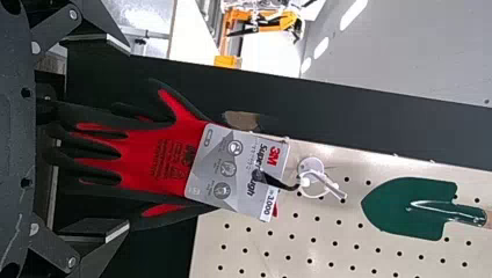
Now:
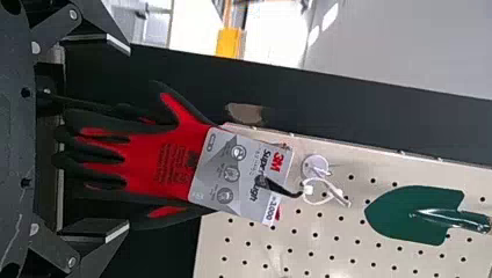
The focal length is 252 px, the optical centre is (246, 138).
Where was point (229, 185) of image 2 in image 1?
[226, 180]
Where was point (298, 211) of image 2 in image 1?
[296, 215]
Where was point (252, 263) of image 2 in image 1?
[249, 272]
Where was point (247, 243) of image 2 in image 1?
[244, 250]
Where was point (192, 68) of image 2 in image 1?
[190, 78]
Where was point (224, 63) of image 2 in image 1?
[222, 72]
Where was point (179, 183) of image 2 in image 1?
[175, 179]
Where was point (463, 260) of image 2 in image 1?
[464, 264]
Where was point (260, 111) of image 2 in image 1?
[256, 118]
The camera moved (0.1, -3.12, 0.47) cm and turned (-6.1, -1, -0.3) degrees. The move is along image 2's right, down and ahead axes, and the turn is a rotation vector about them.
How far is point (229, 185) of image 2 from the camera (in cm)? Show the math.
In image 1: (226, 180)
Lens distortion: small
Without the rotation = (226, 180) rotated by (6.1, 1, 0.3) degrees = (230, 153)
Parallax in y = 153 - 185 = -32 px
Pixels from centre = 153 - 138 = 15 px
Depth = (focal length · move down - pixels from centre · move ahead) / parallax = (252 · (-3.12) - 15 · 0.47) / (-32) = (-786.24 - 7.05) / (-32) = -793.29 / (-32) = 24.8 cm
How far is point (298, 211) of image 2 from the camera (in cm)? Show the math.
In image 1: (296, 215)
Lens distortion: small
Without the rotation = (296, 215) rotated by (6.1, 1, 0.3) degrees = (299, 187)
Parallax in y = 187 - 211 = -24 px
Pixels from centre = 187 - 138 = 49 px
Depth = (focal length · move down - pixels from centre · move ahead) / parallax = (252 · (-3.12) - 49 · 0.47) / (-24) = (-786.24 - 23.03) / (-24) = -809.27 / (-24) = 33.7 cm
